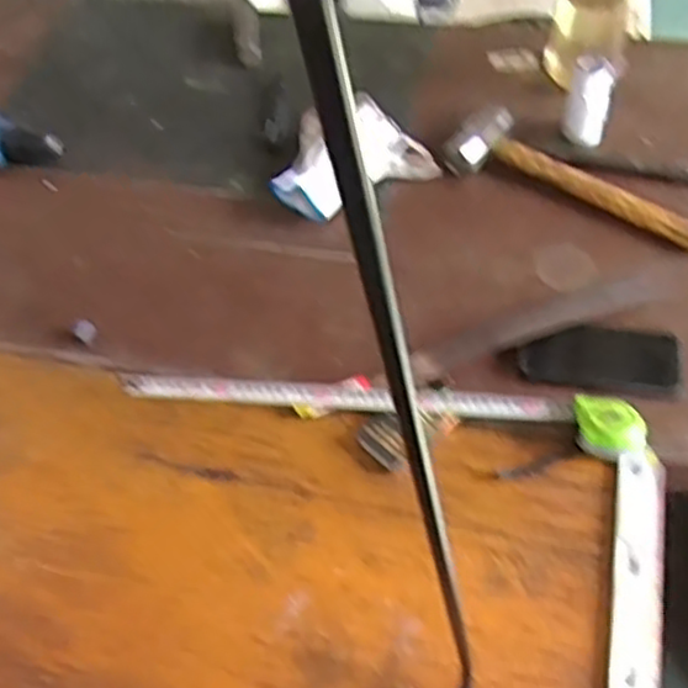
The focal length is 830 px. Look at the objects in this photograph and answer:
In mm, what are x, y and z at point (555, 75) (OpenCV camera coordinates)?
(281, -357, 1097)

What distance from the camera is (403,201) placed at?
39.16 inches

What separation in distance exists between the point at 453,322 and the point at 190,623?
404 mm

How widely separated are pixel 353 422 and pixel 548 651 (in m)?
0.27

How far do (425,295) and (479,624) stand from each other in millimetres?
374

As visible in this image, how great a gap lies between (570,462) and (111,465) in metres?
0.43

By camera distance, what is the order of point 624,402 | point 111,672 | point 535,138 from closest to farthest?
point 111,672, point 624,402, point 535,138

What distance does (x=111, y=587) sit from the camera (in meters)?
0.72

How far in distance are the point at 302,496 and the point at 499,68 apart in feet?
2.28

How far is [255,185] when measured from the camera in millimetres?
1016

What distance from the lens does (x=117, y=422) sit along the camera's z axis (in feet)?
2.66

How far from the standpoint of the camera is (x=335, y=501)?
761mm

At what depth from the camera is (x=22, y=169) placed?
106.6 cm

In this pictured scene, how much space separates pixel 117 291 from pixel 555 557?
0.53 metres

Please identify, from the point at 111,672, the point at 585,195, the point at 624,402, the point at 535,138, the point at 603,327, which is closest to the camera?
the point at 111,672

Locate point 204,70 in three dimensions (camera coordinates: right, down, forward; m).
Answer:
(-0.199, -0.389, 1.193)

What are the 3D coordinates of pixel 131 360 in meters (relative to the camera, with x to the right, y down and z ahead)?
(-0.220, 0.017, 0.868)

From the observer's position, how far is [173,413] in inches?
32.08

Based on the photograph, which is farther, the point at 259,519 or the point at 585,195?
the point at 585,195

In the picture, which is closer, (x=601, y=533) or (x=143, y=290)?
(x=601, y=533)

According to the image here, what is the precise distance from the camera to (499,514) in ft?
2.42

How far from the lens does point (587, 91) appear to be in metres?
0.98
